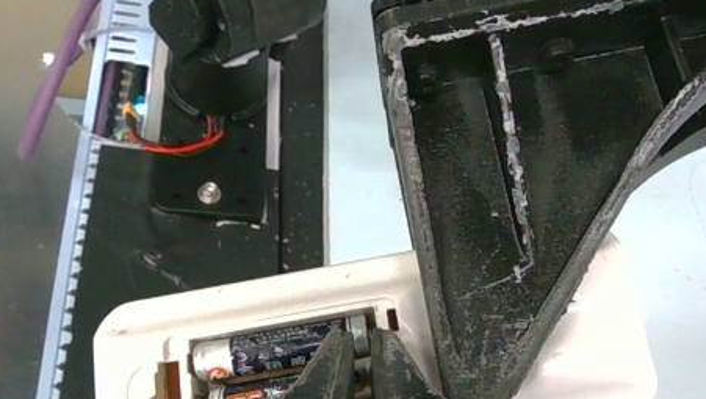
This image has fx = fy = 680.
Can you tell how far the spot at (126, 108) is from the camera?
0.458 meters.

Can you tell how far the spot at (324, 2) is from the camera?
0.386 meters.

Can you tell how far the spot at (523, 290) is from the camera?
0.140 meters.

Can you tell how far the spot at (493, 0) is from the camera?
0.146 meters.

Can you tell how far the spot at (207, 122) is from the camera?
0.455 meters.

